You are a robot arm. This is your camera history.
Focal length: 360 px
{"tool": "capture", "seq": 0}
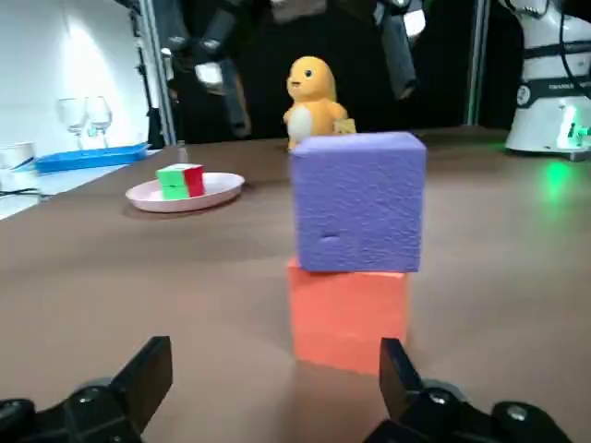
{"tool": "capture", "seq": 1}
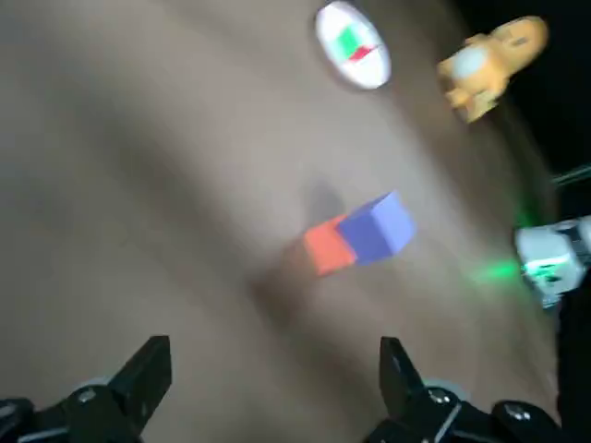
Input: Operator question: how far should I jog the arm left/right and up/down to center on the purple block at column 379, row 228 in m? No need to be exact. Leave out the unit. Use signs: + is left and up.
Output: -0.10, +0.02
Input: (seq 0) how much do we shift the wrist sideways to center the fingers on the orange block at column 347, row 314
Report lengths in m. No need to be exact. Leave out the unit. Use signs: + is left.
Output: -0.03
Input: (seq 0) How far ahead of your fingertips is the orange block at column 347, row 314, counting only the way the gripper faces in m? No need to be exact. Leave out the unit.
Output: 0.03
